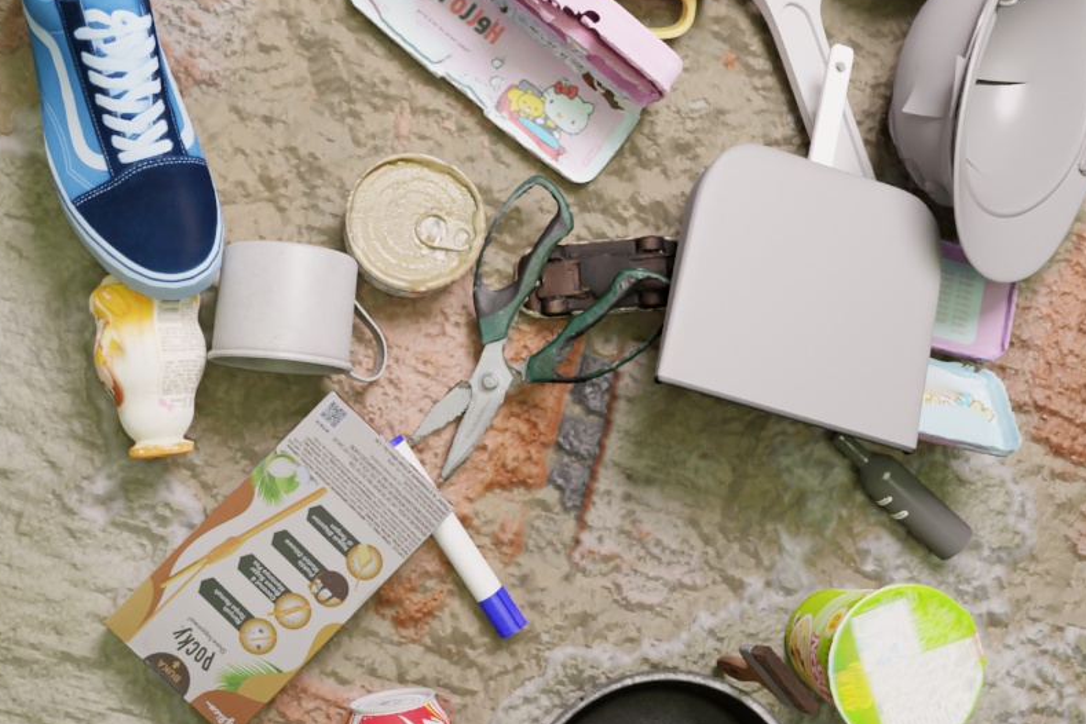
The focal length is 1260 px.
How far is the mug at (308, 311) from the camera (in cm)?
75.7
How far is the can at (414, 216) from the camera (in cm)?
78.6
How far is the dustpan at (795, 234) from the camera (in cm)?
77.9
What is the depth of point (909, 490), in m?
0.829
